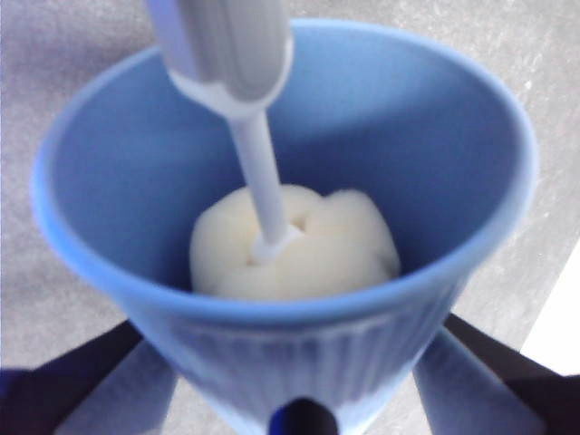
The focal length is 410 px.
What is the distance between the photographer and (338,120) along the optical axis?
111 mm

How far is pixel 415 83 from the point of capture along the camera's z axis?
0.309 feet

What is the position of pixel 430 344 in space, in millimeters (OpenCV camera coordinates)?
(31, 30, 97)

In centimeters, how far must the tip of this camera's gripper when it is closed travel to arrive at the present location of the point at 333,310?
8.2

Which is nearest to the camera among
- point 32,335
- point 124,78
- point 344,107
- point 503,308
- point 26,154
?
point 124,78

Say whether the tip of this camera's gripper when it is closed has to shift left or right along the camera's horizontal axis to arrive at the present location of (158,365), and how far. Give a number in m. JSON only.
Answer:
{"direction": "left", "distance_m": 0.030}

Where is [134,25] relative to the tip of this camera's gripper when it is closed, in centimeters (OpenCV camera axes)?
(-5.5, -9.0, 0.5)

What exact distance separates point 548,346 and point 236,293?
781 millimetres

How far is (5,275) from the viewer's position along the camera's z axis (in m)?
0.15

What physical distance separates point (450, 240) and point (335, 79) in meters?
0.05

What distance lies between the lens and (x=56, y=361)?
0.07 meters

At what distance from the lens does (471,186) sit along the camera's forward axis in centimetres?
8.3

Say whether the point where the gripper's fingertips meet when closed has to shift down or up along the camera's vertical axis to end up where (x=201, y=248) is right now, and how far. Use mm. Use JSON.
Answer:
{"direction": "up", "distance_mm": 18}

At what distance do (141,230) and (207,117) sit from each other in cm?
3.4

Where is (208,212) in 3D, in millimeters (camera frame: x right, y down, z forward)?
(-24, -1, 111)

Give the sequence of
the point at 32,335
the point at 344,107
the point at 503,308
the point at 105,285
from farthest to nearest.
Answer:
the point at 503,308, the point at 32,335, the point at 344,107, the point at 105,285

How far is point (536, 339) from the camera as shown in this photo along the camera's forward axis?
2.350ft

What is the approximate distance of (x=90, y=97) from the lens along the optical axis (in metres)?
0.08

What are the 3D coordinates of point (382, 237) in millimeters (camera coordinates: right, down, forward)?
(23, 6, 109)

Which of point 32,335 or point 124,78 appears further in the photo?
point 32,335

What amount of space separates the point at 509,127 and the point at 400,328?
4.1cm

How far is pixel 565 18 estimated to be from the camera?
32.5 cm

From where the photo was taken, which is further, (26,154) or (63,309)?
(63,309)

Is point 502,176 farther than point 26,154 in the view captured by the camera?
No

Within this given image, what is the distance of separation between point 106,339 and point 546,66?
38.7 centimetres

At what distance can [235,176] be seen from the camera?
121 mm
